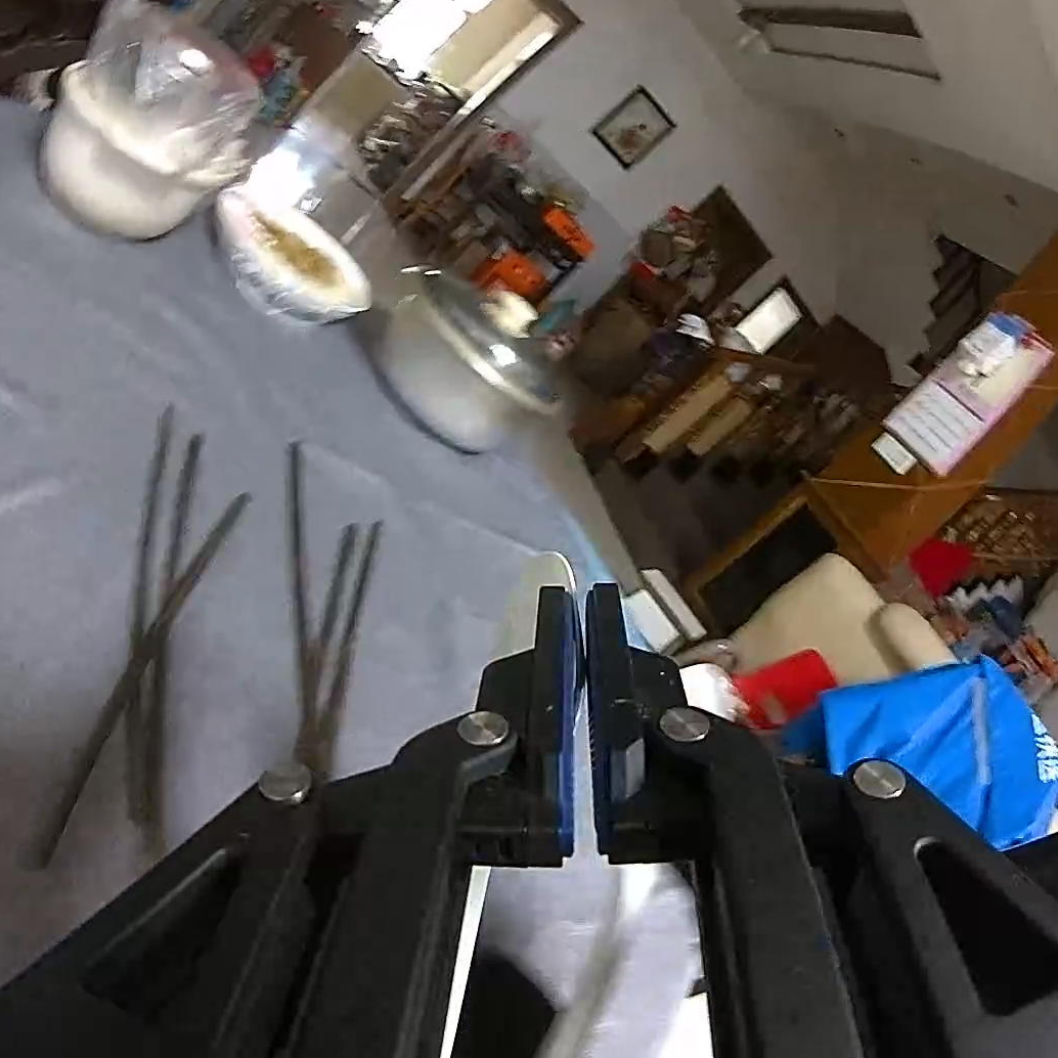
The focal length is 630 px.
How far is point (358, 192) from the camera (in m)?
3.960
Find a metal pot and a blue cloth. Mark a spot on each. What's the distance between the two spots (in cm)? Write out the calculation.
Metal pot: pixel (457, 355), depth: about 56.5 cm
Blue cloth: pixel (958, 730), depth: about 112.8 cm
Difference in the image plane: about 124.4 cm
Depth difference = 112.8 - 56.5 = 56.3 cm
Distance = sqrt(difference in the image plane^2 + depth difference^2) = sqrt(124.4^2 + 56.3^2) = 136.5 cm
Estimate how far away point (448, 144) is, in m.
4.340
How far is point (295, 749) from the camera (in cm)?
23.9
